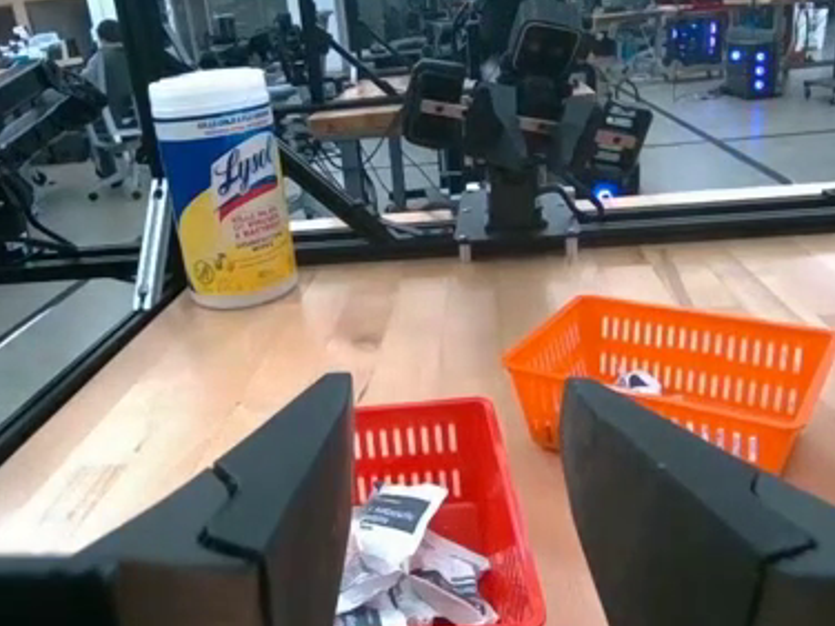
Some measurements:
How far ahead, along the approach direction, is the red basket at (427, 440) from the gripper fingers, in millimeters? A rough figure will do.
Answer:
232 mm.
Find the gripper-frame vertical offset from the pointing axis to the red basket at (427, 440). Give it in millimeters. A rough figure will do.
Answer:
Down by 142 mm.
